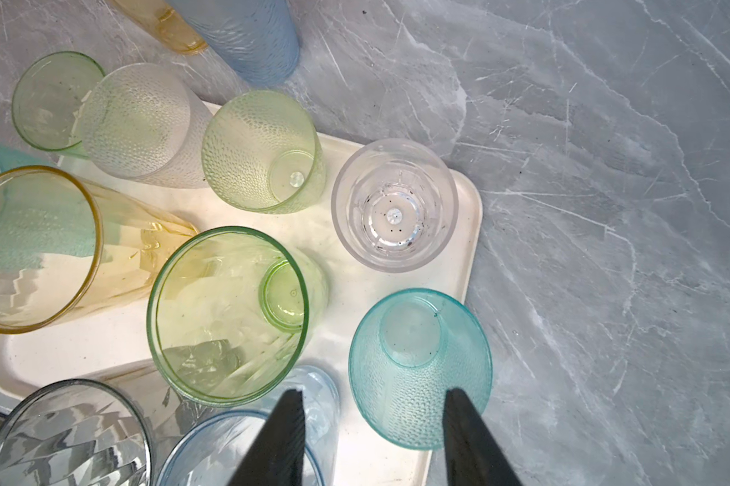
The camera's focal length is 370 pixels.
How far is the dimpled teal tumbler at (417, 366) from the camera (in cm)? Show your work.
Actual span ~ 7.9 cm
Opposite edges: (361, 414), (476, 318)
Span in the image = sqrt((476 - 361)**2 + (414 - 318)**2) = 150 px
Depth = focal length * actual span / span in the image = 370 * 7.9 / 150 = 19.5 cm
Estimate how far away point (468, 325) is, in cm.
20.9
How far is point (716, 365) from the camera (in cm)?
30.9
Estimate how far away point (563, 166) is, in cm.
34.1
